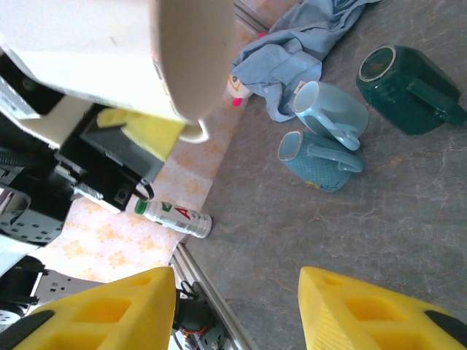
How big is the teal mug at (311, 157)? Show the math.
True size ≈ 12.0 cm
Edges: (281, 142), (349, 176)
Apparent size = √((349 - 281)² + (176 - 142)²) = 76 px
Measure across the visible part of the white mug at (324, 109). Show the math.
True size ≈ 12.4 cm
Edges: (295, 95), (364, 128)
Apparent size = √((364 - 295)² + (128 - 95)²) = 76 px
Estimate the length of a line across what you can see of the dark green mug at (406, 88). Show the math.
True size ≈ 12.4 cm
Edges: (369, 55), (444, 121)
Apparent size = √((444 - 369)² + (121 - 55)²) = 100 px
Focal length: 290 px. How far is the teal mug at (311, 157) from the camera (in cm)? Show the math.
Depth = focal length × true size / apparent size = 290 × 12.0 / 76 = 45.8 cm
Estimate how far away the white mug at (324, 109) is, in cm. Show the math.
Depth = focal length × true size / apparent size = 290 × 12.4 / 76 = 47.3 cm
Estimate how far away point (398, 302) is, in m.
0.067
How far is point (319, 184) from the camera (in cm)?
45.5
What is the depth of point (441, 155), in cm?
34.8
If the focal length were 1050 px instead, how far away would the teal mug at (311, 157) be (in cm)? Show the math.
Depth = focal length × true size / apparent size = 1050 × 12.0 / 76 = 165.8 cm
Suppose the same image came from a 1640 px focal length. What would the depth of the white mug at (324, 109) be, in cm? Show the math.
Depth = focal length × true size / apparent size = 1640 × 12.4 / 76 = 267.6 cm
